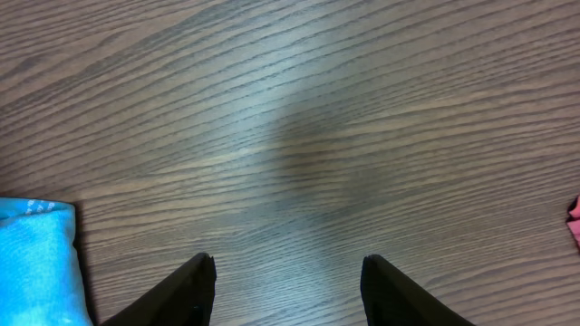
- What distance separates the spot at pixel (186, 176) from the camera?
- Somewhere near 26.4 cm.
- From the viewpoint of this shot, is the spot at pixel (399, 91) under 11 cm away? Write 1 for yes and 0 for no.
- 0
- Depth of the spot at pixel (419, 167) from the viewer?
- Maybe 25.8 cm.
- what is distance of the spot at pixel (546, 62) to the camera
- It's 24.0 cm away.
